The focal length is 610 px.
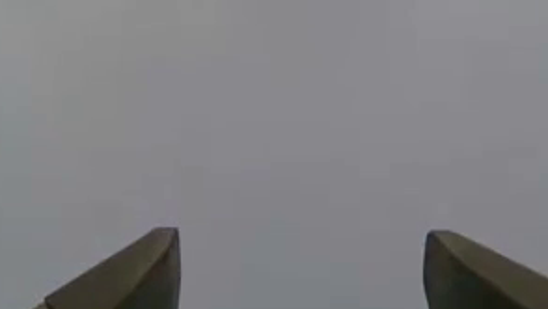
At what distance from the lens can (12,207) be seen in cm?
23.8

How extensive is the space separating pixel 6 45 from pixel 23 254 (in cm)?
17.5

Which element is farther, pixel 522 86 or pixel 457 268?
pixel 522 86

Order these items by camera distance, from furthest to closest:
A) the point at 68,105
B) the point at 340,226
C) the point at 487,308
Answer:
1. the point at 68,105
2. the point at 340,226
3. the point at 487,308

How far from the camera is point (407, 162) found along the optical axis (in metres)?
0.228

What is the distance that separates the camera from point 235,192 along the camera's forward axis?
0.754 ft

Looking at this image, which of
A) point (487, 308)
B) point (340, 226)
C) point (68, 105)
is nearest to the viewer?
point (487, 308)

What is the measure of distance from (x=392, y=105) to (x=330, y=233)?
0.075m

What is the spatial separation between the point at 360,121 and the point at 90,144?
0.389 feet

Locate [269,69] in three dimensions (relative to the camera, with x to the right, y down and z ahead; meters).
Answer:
(-0.003, -0.041, 0.290)

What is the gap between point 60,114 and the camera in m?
0.285

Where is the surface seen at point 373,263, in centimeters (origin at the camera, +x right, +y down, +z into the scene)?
(3.2, 3.5, 19.6)

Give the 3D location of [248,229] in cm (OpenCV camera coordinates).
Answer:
(-0.9, 2.7, 21.5)

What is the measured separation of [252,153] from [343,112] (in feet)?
0.143

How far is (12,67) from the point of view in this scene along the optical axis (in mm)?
326

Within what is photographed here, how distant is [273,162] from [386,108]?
0.054 metres

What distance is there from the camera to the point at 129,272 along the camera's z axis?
3.23 inches

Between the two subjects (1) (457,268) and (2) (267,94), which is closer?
(1) (457,268)

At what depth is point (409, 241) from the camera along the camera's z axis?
0.201 metres

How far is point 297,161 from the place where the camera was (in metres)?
0.239

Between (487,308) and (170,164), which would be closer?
(487,308)

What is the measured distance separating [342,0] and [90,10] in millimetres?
153

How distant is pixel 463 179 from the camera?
0.218 metres
